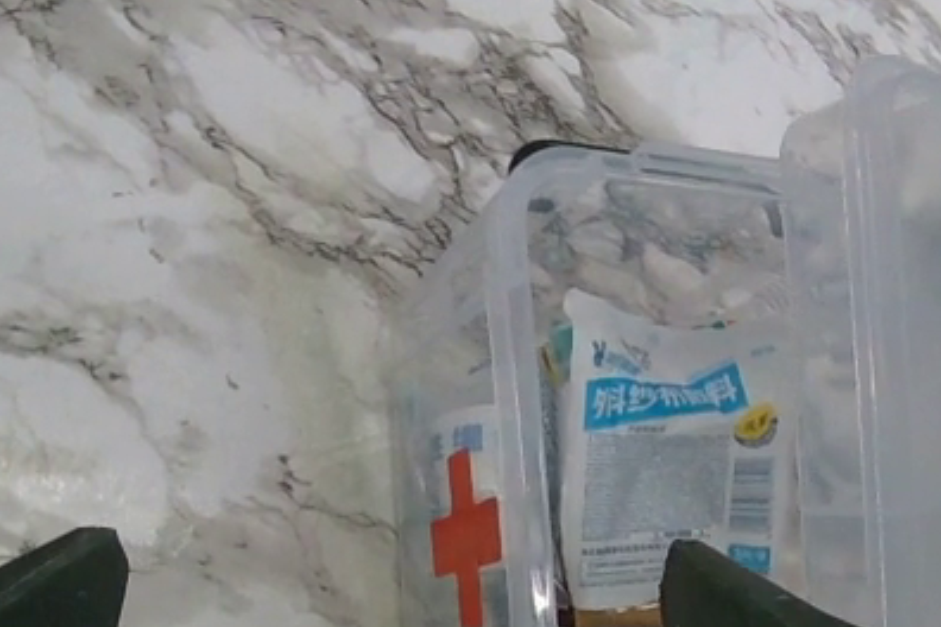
Figure out the distance from the fingertips to the medicine kit. Give it in cm. Measured from the fingertips, the medicine kit is 17.9 cm away.
fingertips to the red cross under 30 cm? True or false? True
